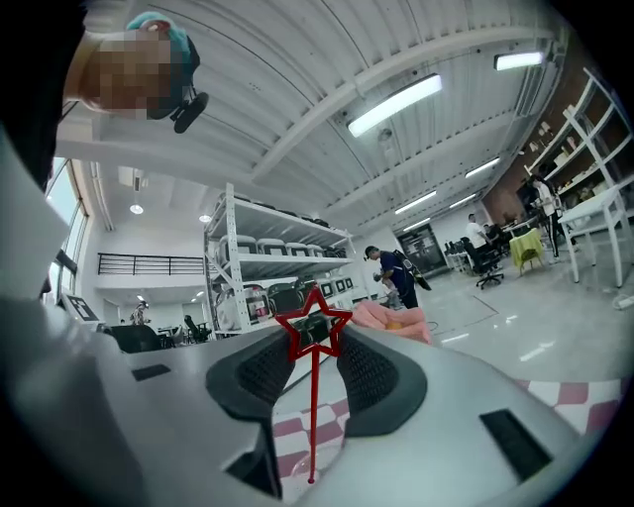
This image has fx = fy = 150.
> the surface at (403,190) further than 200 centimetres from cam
yes
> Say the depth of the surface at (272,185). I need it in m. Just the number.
2.263
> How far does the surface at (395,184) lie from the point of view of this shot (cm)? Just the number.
315.8
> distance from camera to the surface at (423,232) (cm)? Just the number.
450.7
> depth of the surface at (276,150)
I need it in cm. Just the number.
156.6
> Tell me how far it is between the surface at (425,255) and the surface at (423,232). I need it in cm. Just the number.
82.6
